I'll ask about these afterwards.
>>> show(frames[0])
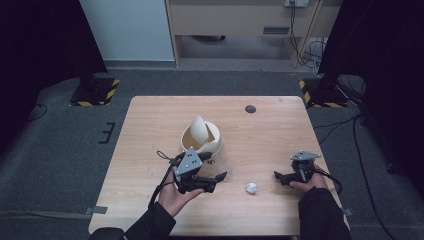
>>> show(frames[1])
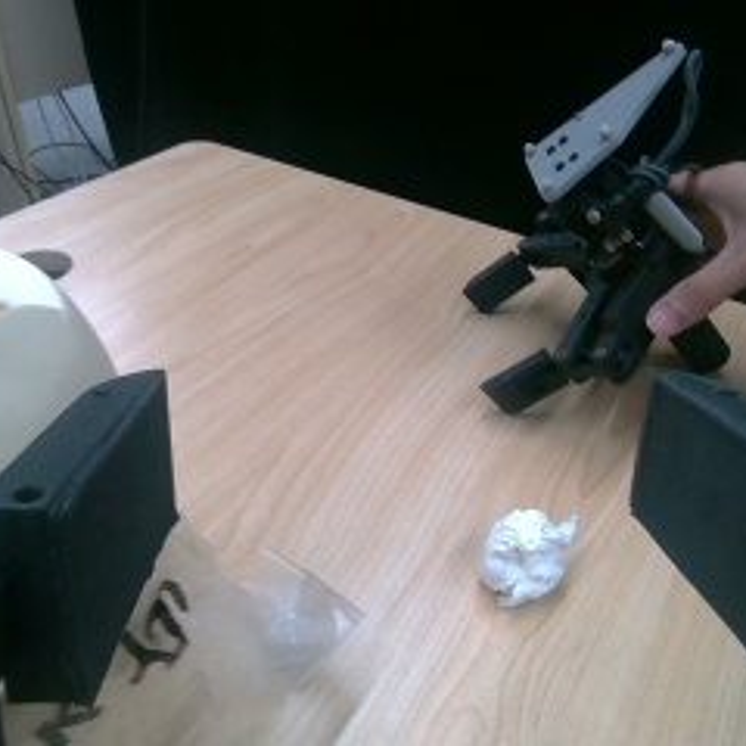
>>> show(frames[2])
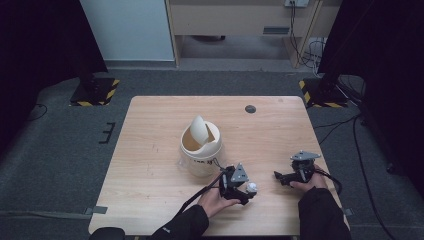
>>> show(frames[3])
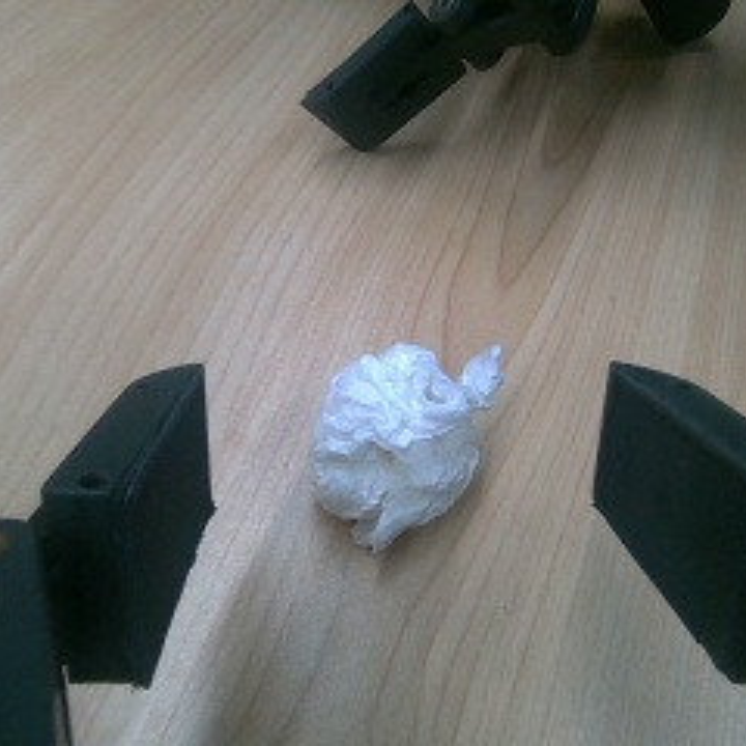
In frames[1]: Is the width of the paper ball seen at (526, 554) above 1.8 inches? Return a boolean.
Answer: false
